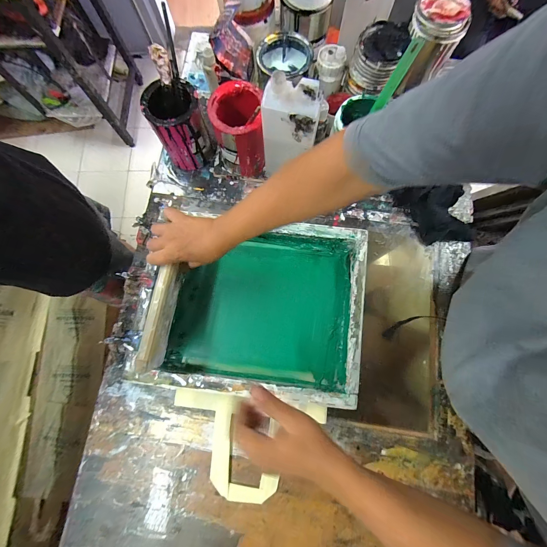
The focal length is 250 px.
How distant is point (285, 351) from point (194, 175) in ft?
1.516

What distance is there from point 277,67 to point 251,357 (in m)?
0.602

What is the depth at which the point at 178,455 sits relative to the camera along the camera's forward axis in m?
0.501

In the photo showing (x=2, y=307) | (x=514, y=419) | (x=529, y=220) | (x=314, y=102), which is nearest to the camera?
(x=529, y=220)

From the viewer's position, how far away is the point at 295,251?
1.879 feet

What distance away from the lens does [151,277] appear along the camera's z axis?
0.521 meters

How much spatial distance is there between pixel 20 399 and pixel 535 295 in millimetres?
1271

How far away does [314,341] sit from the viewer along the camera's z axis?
1.760 feet

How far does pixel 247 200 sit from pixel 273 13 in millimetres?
454

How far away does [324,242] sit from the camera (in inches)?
22.18

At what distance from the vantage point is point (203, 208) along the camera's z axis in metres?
0.601

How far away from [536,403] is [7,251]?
0.965 m

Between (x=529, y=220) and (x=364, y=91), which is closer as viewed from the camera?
(x=529, y=220)

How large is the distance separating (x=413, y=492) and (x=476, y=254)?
19.78 inches

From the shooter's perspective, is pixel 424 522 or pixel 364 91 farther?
pixel 364 91

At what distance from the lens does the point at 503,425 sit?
24.2 cm

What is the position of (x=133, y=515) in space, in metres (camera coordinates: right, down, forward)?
(-0.266, 0.459, 0.483)

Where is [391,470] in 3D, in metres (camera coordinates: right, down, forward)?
(0.227, 0.380, 0.491)

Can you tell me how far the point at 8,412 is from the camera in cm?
81.3

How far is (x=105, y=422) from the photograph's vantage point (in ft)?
1.687

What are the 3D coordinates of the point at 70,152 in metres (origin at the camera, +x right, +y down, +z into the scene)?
(-1.293, -0.772, 1.624)

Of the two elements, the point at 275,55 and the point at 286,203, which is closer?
the point at 286,203

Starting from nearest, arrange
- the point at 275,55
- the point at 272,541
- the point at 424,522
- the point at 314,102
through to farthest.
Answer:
the point at 424,522
the point at 314,102
the point at 272,541
the point at 275,55
